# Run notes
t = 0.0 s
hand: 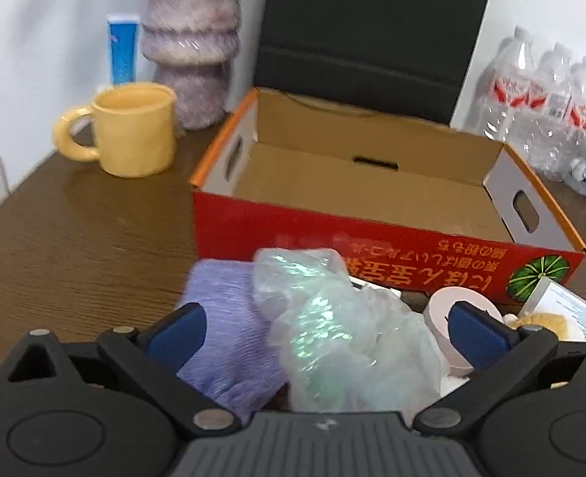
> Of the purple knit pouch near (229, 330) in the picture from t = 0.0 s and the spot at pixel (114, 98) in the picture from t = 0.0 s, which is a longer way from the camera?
spot at pixel (114, 98) in the picture from t = 0.0 s
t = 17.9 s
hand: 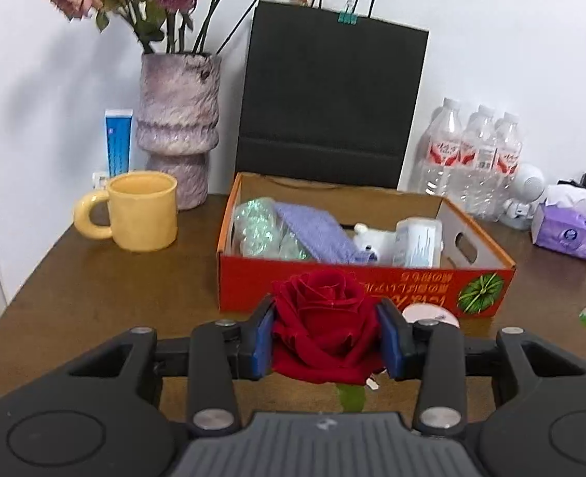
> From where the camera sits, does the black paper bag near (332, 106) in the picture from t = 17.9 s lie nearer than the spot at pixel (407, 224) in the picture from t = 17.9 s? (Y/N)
N
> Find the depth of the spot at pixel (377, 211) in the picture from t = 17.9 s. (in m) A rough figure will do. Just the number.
0.60
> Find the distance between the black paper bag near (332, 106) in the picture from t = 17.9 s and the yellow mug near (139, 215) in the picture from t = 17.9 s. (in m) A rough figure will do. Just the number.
0.31
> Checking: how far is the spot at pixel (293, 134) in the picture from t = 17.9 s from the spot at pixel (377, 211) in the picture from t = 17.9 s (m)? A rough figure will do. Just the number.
0.18
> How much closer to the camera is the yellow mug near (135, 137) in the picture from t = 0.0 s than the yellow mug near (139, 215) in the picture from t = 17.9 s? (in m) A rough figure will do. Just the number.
0.09
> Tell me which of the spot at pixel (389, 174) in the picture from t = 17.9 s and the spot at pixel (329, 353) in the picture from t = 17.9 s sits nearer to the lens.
spot at pixel (329, 353) in the picture from t = 17.9 s
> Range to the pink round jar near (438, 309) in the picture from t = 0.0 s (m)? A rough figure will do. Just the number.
0.23
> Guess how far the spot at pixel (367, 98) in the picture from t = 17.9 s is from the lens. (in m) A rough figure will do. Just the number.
0.53
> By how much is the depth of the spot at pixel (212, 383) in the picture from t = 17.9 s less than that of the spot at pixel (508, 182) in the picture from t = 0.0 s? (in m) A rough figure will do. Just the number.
0.35
